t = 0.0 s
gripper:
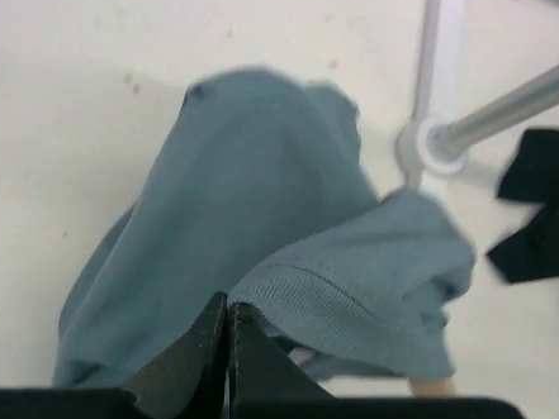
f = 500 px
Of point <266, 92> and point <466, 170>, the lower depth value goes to point <266, 92>.
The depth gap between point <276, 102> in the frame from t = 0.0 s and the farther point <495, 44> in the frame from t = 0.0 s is thirty-three centimetres.
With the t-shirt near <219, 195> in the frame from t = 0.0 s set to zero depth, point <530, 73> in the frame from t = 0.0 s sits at thirty-five centimetres.
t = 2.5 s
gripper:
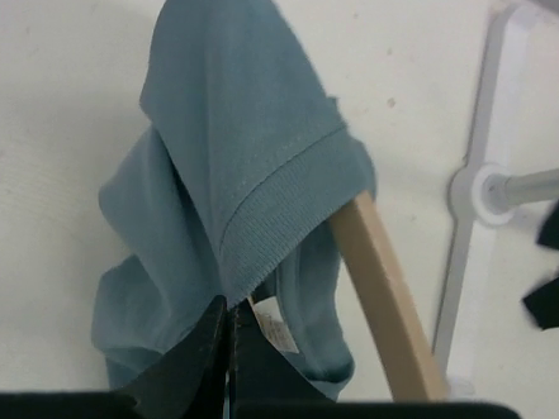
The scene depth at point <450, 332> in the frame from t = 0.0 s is forty-four centimetres.
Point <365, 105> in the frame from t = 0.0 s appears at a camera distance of forty-seven centimetres.
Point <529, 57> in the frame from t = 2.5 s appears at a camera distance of fifty-two centimetres.
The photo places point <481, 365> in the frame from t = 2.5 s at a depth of forty-six centimetres.
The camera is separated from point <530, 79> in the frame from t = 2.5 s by fifty-one centimetres.
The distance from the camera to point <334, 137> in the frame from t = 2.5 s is fifteen centimetres.
